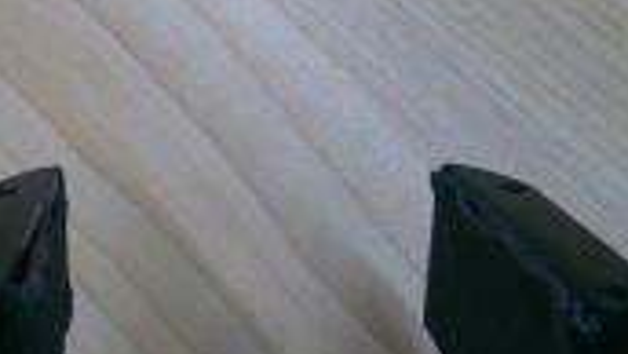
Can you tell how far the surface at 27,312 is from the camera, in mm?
~72 millimetres
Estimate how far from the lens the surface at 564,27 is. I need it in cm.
~14.4 centimetres
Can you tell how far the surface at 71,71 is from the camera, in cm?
~13.4 centimetres
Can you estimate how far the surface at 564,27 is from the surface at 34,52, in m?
~0.092 metres
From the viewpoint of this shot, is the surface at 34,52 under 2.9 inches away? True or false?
false
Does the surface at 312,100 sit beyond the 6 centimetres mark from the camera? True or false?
true
